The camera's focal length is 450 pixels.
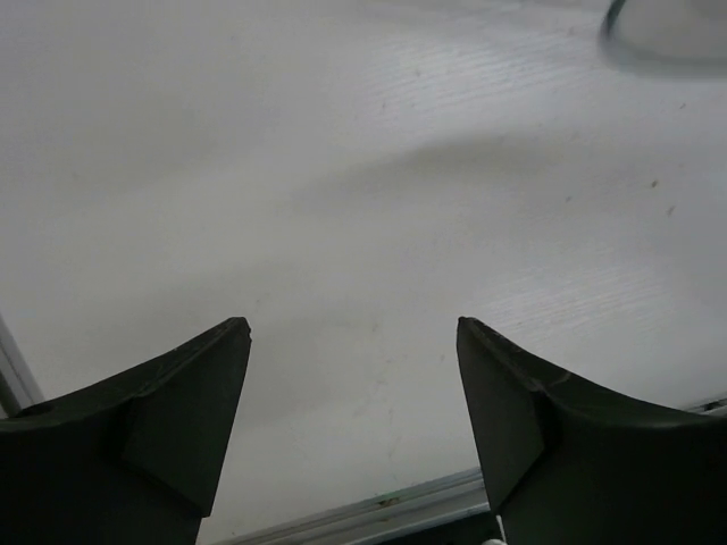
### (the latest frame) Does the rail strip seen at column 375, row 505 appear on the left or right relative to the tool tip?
right

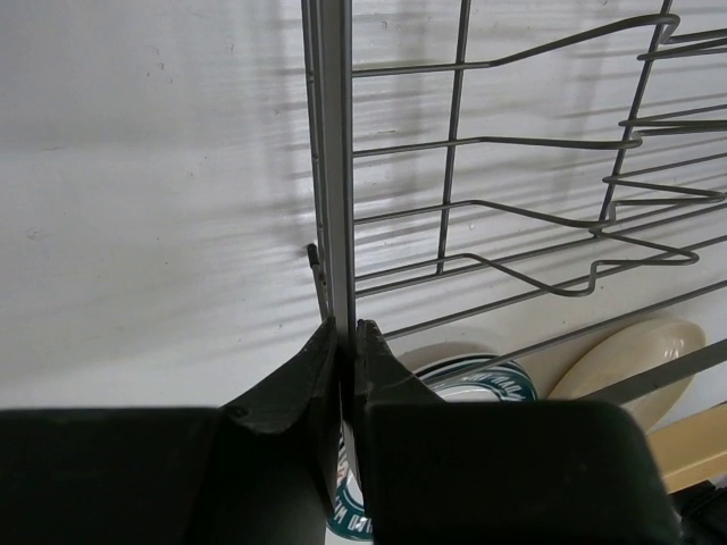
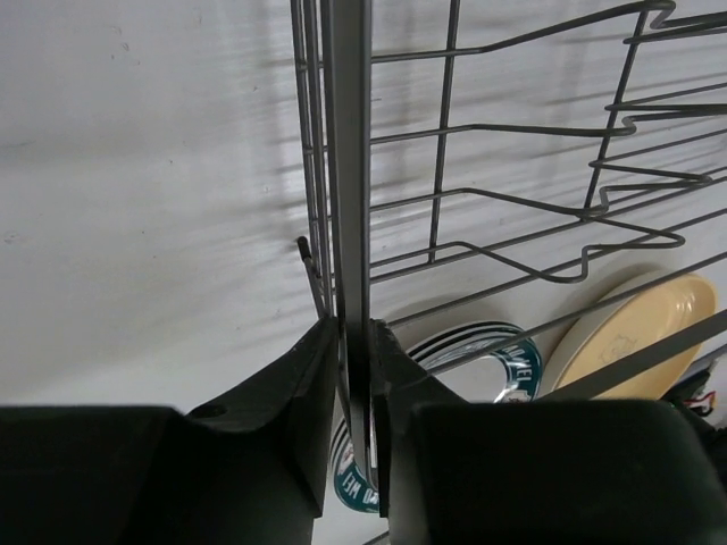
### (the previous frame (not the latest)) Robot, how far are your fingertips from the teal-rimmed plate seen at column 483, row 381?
19.1 cm

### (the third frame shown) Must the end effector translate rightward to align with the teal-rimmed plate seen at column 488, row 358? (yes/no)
yes

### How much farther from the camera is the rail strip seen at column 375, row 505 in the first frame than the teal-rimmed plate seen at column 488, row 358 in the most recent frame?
8.0 cm

